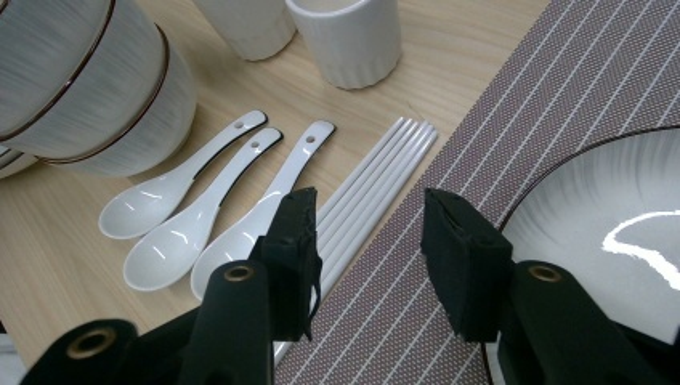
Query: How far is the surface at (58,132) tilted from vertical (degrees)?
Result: 0
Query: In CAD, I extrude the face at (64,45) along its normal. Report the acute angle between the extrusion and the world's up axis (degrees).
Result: 78
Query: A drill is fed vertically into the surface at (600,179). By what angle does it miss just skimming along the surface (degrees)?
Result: 47
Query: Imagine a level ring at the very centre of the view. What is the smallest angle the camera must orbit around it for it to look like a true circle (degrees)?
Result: 26
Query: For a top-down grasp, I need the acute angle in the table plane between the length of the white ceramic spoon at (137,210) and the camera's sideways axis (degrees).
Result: 46
